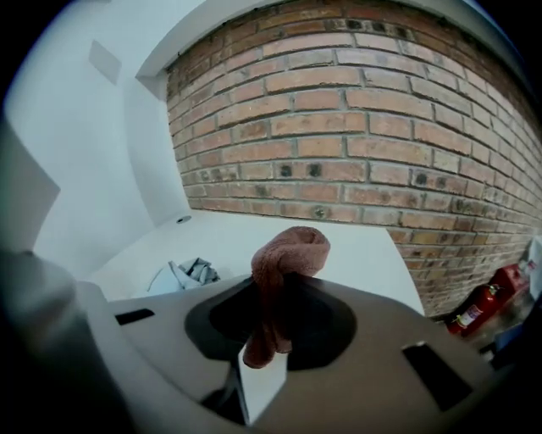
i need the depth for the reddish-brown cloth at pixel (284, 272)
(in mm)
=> 97
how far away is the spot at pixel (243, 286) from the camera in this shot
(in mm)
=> 82
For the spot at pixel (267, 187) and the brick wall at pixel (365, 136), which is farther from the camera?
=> spot at pixel (267, 187)
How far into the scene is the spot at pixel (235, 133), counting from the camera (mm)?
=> 349
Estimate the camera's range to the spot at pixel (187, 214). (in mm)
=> 546
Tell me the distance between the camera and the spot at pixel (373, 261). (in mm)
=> 222
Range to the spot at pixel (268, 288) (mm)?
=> 92
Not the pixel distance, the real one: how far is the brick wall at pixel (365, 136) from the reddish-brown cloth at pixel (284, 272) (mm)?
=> 345
